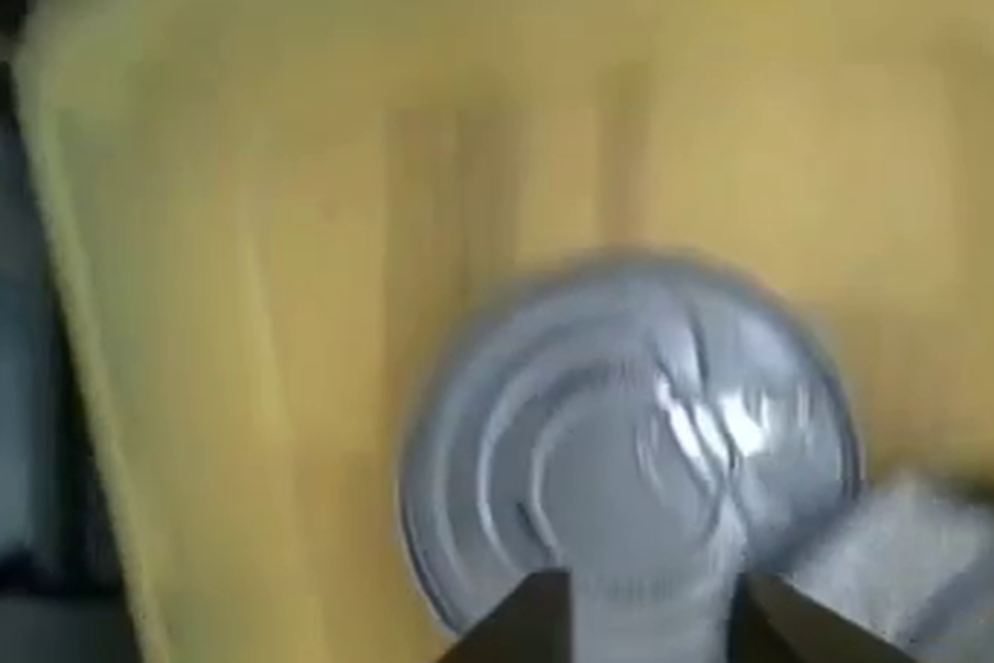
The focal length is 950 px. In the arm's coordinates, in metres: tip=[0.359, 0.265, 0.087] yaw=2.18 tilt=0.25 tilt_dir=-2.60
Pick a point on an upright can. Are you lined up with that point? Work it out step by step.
Upright can: pixel (629, 475)
Where the gripper would land: (616, 517)
Error right in the picture ~ 0.003 m
Error up in the picture ~ 0.008 m
Picture right, in the arm's axes = (cos(yaw), sin(yaw)) = (cos(2.18), sin(2.18)) = (-0.572, 0.820)
Picture up, in the arm's axes = (-sin(yaw), cos(yaw)) = (-0.820, -0.572)
Move = error right * picture right + error up * picture up = 0.003 * (-0.572, 0.820) + 0.008 * (-0.820, -0.572) = (-0.008, -0.002) m
Target = tip + move = (0.359, 0.265) + (-0.008, -0.002) = (0.351, 0.263) m
Length of the move = sqrt((-0.008)**2 + (-0.002)**2) = 0.008 m
Lined up (within 0.02 m)? 0.008 < 0.02, so yes
